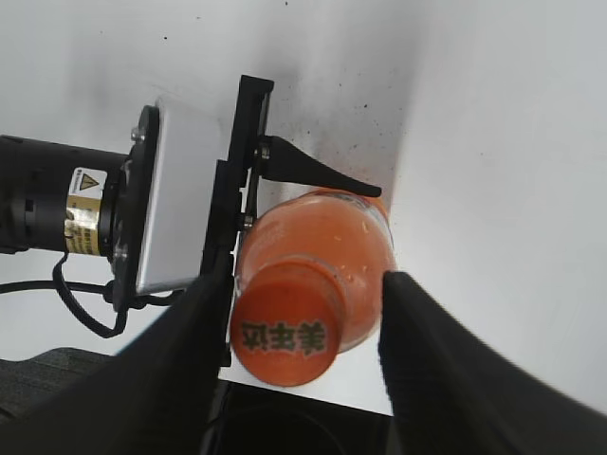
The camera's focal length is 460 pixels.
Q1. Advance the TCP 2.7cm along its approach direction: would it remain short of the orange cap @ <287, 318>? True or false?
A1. false

